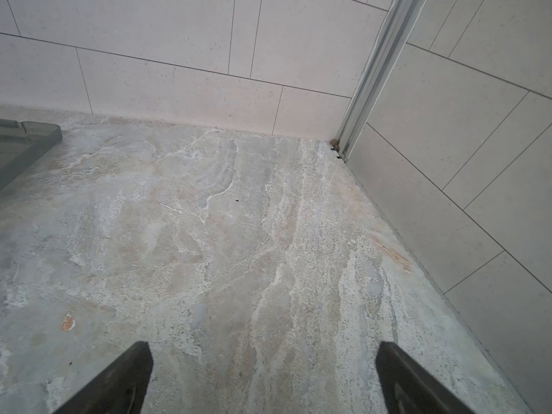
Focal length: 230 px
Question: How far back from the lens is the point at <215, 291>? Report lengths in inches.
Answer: From where the picture was taken, the point at <215, 291> is about 7.7 inches away.

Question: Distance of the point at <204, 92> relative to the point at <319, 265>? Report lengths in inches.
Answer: The 3D distance between the point at <319, 265> and the point at <204, 92> comes to 13.0 inches.

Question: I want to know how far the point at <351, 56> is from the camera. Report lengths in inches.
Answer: The point at <351, 56> lies at roughly 17.0 inches from the camera.

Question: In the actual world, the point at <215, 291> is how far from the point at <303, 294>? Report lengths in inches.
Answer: The point at <215, 291> and the point at <303, 294> sit about 3.1 inches from each other.

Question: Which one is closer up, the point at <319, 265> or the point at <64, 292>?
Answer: Looking at the point at <319, 265> and the point at <64, 292>, what sits nearer the lens is the point at <64, 292>.

